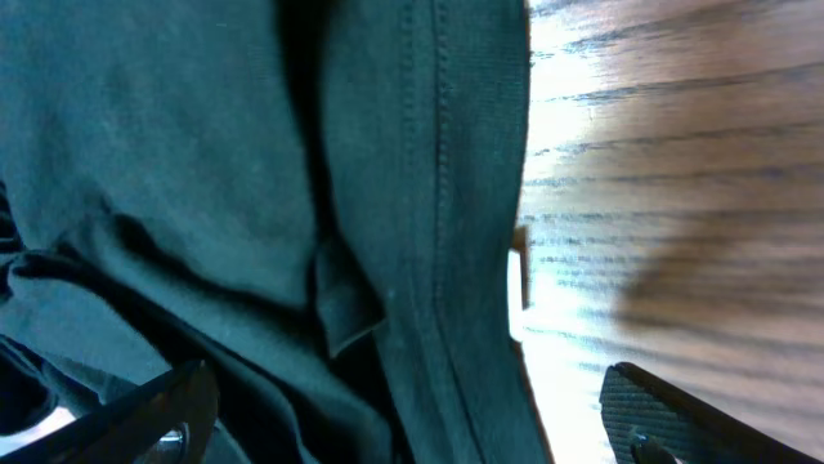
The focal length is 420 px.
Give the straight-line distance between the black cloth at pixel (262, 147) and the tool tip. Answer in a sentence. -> The straight-line distance between the gripper tips and the black cloth at pixel (262, 147) is 2.9 in.
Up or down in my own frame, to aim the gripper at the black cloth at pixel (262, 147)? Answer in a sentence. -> In the end effector's frame, the vertical direction toward the black cloth at pixel (262, 147) is up.
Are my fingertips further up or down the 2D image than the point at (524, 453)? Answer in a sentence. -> The fingertips are further up in the 2D image.
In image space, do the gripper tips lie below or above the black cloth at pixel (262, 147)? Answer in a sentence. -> In the picture, the gripper tips are below the black cloth at pixel (262, 147).
